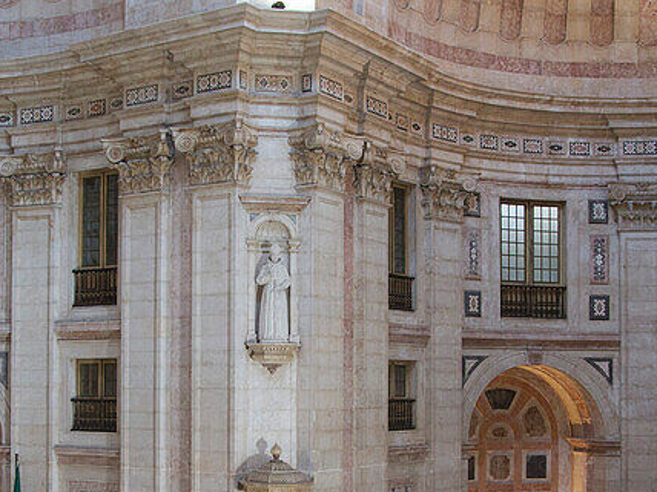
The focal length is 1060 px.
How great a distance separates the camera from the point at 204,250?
19.4 m

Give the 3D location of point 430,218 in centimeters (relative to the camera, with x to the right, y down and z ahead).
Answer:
(219, -56, 2312)

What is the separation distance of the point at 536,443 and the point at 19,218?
13.6 m

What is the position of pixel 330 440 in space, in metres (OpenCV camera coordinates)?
(0.04, 3.59, 19.21)

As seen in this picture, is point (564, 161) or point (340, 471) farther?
point (564, 161)

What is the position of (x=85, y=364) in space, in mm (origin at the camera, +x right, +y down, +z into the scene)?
(-4946, 2404, 21267)

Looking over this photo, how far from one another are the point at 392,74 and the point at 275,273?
4.95 m

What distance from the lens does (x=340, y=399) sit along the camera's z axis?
64.0 feet

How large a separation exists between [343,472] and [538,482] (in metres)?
8.57

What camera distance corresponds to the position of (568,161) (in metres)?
25.2

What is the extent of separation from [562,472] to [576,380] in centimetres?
280

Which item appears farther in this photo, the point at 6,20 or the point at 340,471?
the point at 6,20

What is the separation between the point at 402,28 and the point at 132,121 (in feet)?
21.1

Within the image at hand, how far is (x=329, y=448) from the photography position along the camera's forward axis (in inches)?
755

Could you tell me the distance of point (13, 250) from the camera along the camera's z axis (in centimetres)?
2214

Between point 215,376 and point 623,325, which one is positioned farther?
point 623,325

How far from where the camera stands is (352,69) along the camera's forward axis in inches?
798

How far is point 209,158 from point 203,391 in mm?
4236

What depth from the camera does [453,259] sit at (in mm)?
23540

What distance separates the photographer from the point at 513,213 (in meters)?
25.2

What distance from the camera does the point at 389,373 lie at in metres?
21.9
